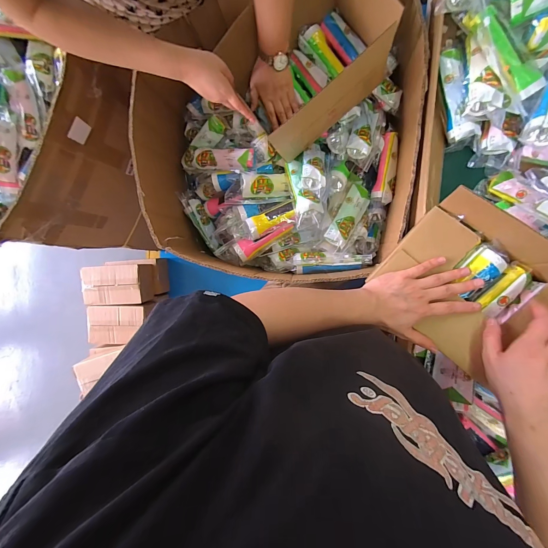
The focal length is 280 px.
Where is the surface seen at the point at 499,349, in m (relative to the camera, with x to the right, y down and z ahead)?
(0.310, 0.103, 0.384)

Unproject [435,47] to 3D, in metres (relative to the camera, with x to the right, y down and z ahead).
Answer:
(0.308, -0.432, 0.533)

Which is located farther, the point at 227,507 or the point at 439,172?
the point at 439,172

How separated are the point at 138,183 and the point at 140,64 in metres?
0.221

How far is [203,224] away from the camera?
80.4 cm

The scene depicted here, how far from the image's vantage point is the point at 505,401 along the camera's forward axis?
1.177 feet

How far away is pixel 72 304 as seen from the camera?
1.531 metres

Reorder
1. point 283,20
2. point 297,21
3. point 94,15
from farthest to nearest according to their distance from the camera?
1. point 297,21
2. point 283,20
3. point 94,15

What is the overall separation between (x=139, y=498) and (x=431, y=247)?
18.58 inches

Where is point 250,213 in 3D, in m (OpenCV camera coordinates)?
(-0.059, -0.155, 0.714)

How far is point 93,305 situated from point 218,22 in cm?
114.1

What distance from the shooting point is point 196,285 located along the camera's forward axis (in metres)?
1.578

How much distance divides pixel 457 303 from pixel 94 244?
1.066 meters

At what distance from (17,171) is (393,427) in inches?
38.72

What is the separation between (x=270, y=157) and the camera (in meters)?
0.709

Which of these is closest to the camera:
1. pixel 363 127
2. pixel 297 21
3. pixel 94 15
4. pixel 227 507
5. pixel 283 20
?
pixel 227 507

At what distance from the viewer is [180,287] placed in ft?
5.026

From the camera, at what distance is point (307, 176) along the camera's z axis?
612mm

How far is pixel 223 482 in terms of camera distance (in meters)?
0.134

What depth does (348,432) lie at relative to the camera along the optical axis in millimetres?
180

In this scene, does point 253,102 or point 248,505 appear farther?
point 253,102

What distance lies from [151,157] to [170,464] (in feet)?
2.291

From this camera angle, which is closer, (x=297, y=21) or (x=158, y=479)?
(x=158, y=479)
